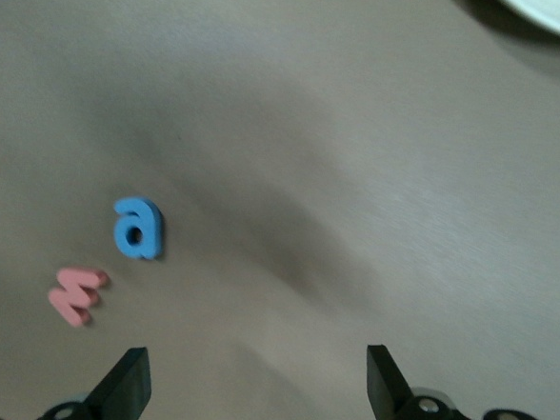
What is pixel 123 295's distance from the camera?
21.7 cm

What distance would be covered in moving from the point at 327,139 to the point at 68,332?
0.194m

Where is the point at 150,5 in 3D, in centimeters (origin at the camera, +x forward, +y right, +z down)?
(19.4, -6.8, -10.7)

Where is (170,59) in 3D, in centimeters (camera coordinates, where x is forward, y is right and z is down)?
(19.7, -5.8, -8.0)

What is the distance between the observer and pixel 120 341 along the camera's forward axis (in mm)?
221

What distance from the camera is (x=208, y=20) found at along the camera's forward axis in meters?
0.192

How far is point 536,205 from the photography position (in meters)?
0.189

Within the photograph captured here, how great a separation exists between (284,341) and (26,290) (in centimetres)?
16.0

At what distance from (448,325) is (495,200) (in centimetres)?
7.3

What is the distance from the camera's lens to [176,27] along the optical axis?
0.637 feet

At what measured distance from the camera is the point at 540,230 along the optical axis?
0.626ft

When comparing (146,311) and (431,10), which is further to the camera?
(146,311)

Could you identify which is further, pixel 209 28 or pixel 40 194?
pixel 40 194

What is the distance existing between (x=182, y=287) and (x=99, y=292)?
52 mm

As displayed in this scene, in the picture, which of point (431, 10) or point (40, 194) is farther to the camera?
point (40, 194)

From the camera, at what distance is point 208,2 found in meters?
0.191

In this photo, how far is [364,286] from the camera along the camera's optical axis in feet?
0.666

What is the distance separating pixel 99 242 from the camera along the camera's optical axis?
21.4cm

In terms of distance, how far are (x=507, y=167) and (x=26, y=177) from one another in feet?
0.871

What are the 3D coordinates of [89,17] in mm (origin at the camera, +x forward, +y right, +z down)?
(198, -102, -103)

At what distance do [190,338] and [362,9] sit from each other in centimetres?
20.3
